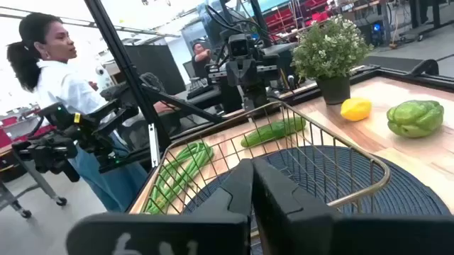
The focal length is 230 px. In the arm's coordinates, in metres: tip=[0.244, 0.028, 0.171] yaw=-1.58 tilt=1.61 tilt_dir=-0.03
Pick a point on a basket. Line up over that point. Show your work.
Basket: at (344, 185)
Spot straight below the gripper: below the picture
Gap right in the picture ≈ 0.100 m
Gap up in the picture ≈ 0.203 m
Picture right, in the arm's axes = (cos(yaw), sin(yaw)) = (cos(-1.58), sin(-1.58)) = (-0.009, -1.000)
Picture up, in the arm's axes = (-sin(yaw), cos(yaw)) = (1.000, -0.009)
Move = gap right · picture right + gap up · picture up = 0.100 · (-0.009, -1.000) + 0.203 · (1.000, -0.009) = (0.202, -0.102) m
Target = tip + move = (0.244, 0.028) + (0.202, -0.102) = (0.446, -0.074) m
Length of the move = √(0.202² + (-0.102)²) = 0.226 m
Lined up before the move (within 0.02 m)? 0.226 ≥ 0.02, so no
